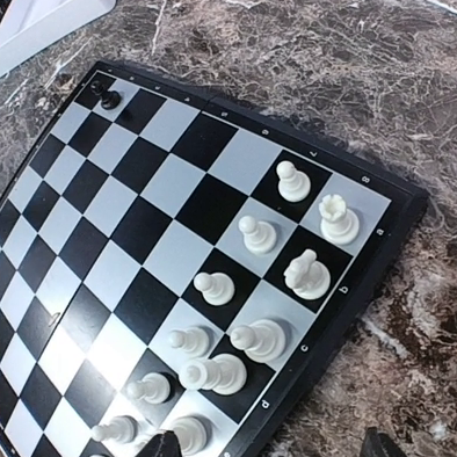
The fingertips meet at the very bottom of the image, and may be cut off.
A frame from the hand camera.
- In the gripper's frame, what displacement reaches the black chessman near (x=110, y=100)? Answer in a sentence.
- The gripper should go 114 mm left, 75 mm up and 214 mm forward.
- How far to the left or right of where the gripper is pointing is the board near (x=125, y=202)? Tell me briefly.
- Approximately 88 mm left.
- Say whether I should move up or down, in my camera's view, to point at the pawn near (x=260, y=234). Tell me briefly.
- In the picture, up.
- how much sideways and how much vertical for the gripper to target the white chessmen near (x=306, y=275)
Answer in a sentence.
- Translate 15 mm right and 10 mm up.
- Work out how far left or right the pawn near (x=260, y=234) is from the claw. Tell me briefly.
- Something like 5 mm left.
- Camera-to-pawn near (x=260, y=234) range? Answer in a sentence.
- It's about 187 mm away.
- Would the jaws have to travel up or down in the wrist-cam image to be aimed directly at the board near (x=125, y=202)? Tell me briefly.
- In the picture, up.
